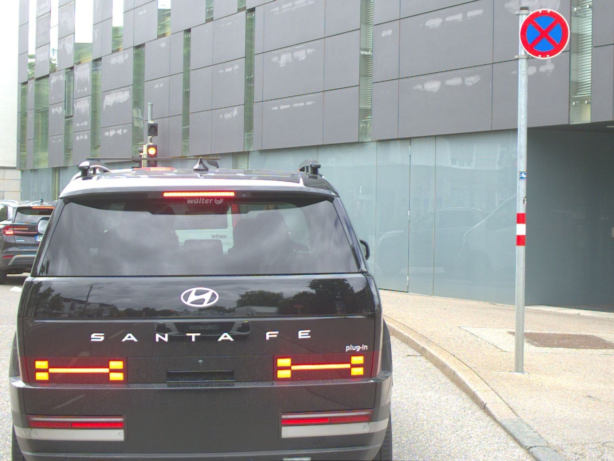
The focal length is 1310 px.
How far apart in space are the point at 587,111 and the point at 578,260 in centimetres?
285

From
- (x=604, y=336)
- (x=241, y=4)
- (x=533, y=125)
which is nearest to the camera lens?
(x=604, y=336)

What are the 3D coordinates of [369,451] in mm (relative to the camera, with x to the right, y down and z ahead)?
(278, 976, 5847)

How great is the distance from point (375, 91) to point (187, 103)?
1007cm

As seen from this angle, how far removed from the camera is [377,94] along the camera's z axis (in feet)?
82.4

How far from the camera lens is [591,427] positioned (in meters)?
8.90

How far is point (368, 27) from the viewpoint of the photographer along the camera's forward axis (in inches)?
990

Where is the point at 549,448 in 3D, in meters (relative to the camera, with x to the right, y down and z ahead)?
(1.49, 1.33, 8.08)

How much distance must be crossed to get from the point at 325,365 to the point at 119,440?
3.18ft

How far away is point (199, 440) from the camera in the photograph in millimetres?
5803

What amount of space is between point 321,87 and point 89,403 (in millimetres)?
21627

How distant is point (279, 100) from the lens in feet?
94.2

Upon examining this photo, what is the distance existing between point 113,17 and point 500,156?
21381 millimetres

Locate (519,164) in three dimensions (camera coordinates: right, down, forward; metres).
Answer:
(3.37, -1.04, 20.96)

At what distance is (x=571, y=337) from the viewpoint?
14837mm

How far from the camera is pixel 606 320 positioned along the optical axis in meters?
18.3

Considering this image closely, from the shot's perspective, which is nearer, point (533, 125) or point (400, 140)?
point (533, 125)

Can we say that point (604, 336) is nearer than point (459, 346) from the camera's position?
No

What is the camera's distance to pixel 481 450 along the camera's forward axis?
8269 mm

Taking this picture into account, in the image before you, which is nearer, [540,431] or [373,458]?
[373,458]

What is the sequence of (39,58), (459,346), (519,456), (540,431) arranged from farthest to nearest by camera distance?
(39,58) > (459,346) > (540,431) > (519,456)

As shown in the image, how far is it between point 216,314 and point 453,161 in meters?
17.1

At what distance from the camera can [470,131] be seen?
21975 millimetres
